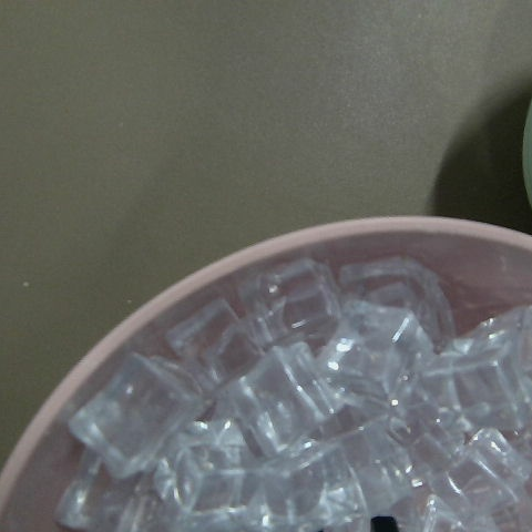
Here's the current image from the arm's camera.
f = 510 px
[request] To pick up the ice @ (129, 418), how wide is it across, in meters? No need to be exact. Just the number.
[reply] 0.03
